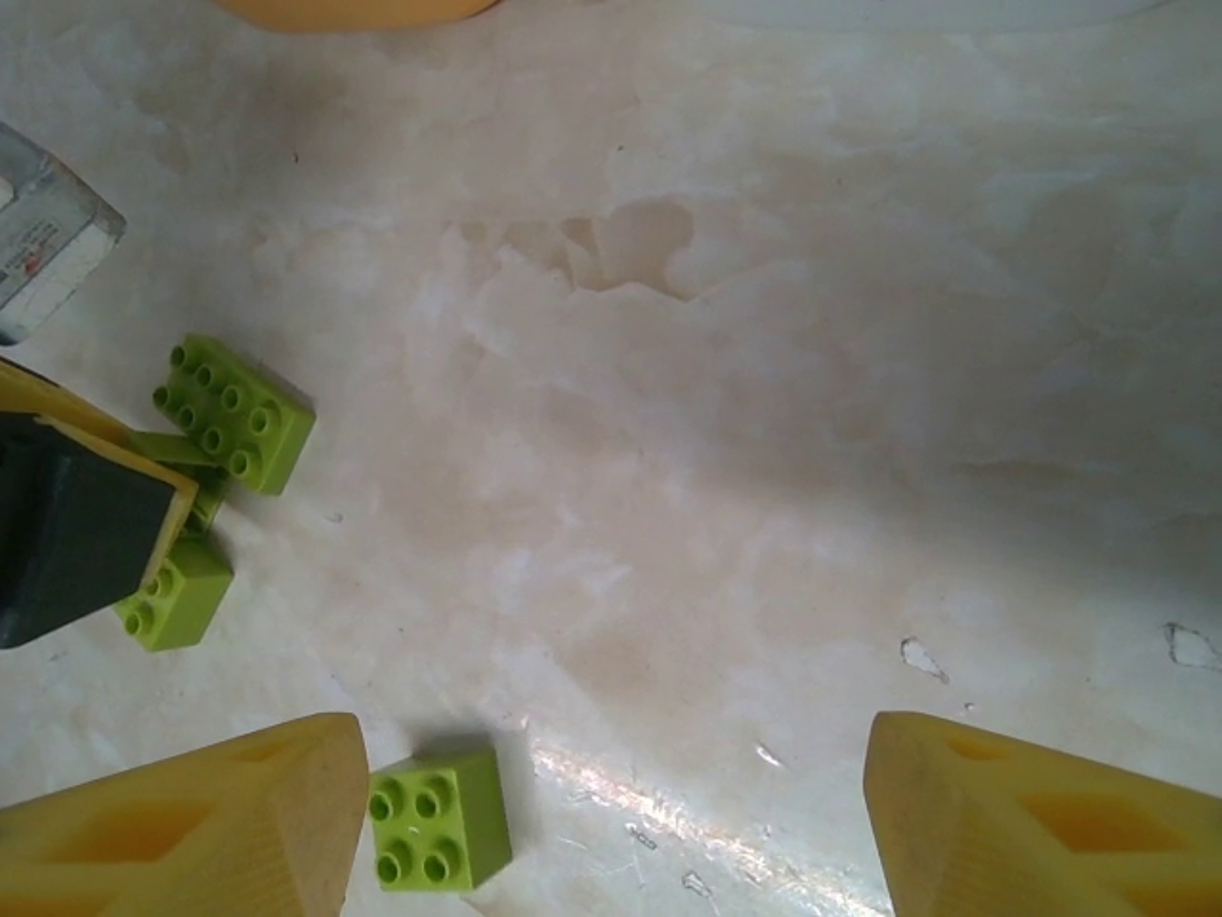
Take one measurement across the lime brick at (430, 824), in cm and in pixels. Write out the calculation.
Actual size ≈ 3.5 cm
Edge pixels: (375, 832), (504, 815)
Apparent size = √((504 - 375)² + (832 - 815)²) = 130 px
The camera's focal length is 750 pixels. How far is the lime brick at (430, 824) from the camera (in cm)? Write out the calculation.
Depth = focal length · actual size / apparent size = 750 · 3.5 / 130 = 20.2 cm
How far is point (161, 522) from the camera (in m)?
0.22
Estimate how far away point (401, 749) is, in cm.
22.9
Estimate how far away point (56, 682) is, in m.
0.30
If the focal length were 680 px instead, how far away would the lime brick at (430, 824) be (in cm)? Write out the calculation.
Depth = focal length · actual size / apparent size = 680 · 3.5 / 130 = 18.3 cm
